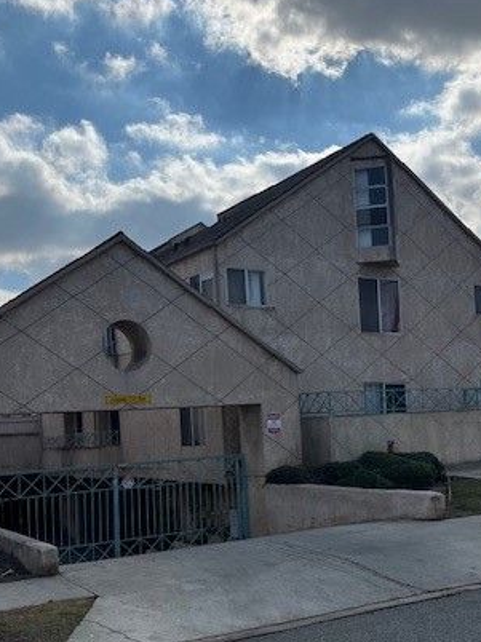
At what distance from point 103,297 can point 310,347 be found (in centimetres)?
1002

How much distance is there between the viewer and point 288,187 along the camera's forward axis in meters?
26.5

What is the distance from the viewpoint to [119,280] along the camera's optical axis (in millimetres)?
16864

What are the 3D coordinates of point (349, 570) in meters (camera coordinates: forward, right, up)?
(10.55, 1.35, -3.11)

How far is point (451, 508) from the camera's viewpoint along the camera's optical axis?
1621 centimetres

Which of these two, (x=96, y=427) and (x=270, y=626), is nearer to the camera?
(x=270, y=626)

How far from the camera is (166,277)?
1748cm

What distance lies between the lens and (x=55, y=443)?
28121 millimetres

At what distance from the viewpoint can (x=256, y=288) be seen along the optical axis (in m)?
24.9

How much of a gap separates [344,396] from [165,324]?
32.1 ft

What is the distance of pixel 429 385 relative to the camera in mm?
27711

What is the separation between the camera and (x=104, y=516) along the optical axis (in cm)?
2017

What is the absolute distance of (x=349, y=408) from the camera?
84.0 feet

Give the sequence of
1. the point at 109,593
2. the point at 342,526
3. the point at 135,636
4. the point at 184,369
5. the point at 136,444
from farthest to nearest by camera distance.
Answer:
the point at 136,444 > the point at 184,369 > the point at 342,526 > the point at 109,593 > the point at 135,636

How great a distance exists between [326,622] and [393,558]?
3.03m

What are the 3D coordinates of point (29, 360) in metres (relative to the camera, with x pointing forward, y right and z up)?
(15.61, -3.77, -0.71)

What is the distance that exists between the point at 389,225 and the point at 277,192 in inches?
143

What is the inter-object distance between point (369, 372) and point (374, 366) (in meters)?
0.29

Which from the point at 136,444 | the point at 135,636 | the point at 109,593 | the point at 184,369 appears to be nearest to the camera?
the point at 135,636

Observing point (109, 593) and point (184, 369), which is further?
point (184, 369)

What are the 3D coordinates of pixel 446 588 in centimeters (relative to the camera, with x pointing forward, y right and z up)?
(965, 236, -306)

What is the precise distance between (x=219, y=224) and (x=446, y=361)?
28.4 feet

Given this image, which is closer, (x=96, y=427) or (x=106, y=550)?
(x=106, y=550)
